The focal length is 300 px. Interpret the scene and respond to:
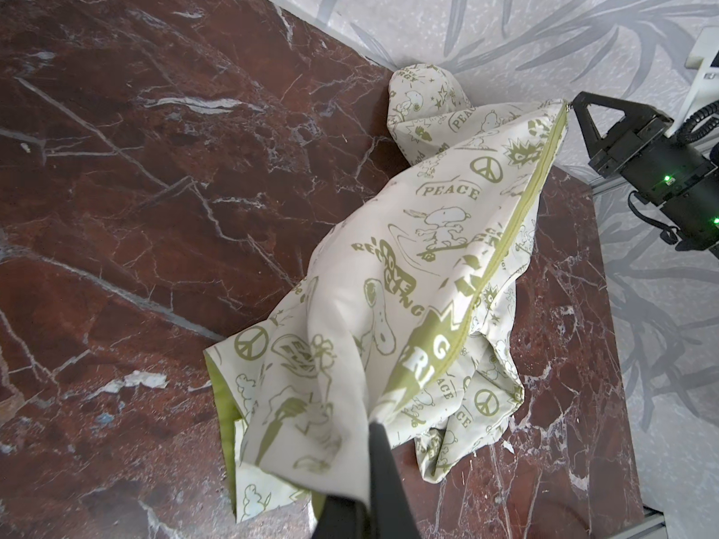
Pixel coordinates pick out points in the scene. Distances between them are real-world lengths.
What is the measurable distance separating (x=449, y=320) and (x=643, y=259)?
902 mm

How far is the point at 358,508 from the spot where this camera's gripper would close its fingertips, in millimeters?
32

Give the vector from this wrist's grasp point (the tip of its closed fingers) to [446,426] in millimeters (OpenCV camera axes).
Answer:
(114, 144, 305)

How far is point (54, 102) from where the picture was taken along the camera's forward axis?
0.29 meters

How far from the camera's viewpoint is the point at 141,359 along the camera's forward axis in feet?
0.92

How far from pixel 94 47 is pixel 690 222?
0.64 m

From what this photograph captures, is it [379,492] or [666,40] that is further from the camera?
[666,40]

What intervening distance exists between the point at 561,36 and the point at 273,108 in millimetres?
478

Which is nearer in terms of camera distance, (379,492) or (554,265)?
(379,492)

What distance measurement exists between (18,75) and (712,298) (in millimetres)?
1121

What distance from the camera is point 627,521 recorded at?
1.857ft

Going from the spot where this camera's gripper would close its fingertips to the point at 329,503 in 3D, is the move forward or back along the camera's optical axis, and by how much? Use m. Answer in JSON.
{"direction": "back", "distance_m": 0.029}

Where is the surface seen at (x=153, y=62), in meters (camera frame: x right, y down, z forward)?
(-0.224, -0.211, 0.335)

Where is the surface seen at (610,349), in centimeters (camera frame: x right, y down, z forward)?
(56.5, 16.8, 66.5)

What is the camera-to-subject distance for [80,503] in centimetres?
24.4

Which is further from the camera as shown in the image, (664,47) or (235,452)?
(664,47)

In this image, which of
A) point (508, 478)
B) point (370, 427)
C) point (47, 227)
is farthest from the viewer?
point (508, 478)

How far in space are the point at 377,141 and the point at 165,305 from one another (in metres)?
0.35

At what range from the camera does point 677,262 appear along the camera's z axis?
669 millimetres

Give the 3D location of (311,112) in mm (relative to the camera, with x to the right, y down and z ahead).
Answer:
(-66, -202, 417)

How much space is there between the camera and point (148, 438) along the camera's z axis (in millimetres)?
270

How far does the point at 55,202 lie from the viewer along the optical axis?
273 mm

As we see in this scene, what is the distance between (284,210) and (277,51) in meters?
0.21

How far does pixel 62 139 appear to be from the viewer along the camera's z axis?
0.28 metres

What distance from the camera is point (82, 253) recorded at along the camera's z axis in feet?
0.90

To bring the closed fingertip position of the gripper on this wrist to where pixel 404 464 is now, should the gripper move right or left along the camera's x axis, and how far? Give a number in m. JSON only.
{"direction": "right", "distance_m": 0.055}

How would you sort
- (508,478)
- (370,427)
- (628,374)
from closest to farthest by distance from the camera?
(370,427) < (508,478) < (628,374)
